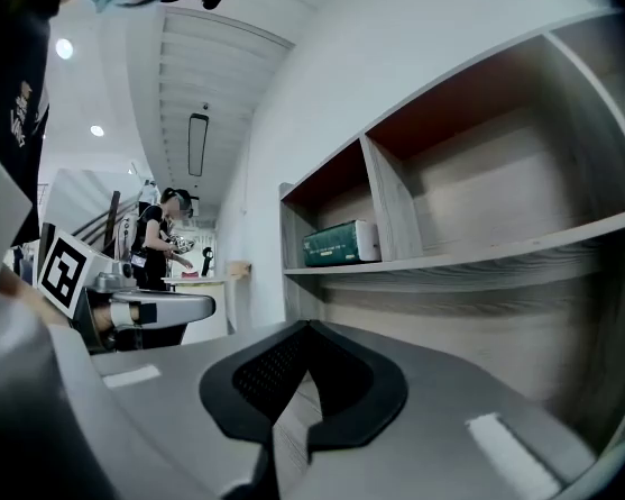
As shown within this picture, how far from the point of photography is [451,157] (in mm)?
225

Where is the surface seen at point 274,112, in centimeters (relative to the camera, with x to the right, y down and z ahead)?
(-27.2, -96.5, 97.2)

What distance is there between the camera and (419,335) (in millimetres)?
277

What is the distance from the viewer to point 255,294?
3.610 feet

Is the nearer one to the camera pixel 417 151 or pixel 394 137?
pixel 394 137

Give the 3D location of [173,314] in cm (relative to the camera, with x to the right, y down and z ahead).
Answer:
(-12.9, 6.1, 12.7)

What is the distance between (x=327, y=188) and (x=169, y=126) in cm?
252.9

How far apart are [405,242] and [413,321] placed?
165 mm

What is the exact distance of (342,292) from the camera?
44.7cm

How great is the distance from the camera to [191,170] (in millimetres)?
1993

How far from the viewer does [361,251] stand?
282 mm

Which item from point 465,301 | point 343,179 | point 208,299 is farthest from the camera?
point 343,179

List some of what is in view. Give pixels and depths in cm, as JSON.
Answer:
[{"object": "green pack", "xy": [341, 244], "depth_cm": 30.7}, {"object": "person", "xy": [159, 239], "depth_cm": 96.4}]

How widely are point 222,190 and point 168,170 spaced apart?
113.0cm

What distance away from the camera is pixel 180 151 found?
6.266 ft

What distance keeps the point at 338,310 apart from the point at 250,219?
39.55 inches

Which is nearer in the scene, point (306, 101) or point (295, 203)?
point (295, 203)

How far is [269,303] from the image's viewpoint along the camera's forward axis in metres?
0.88
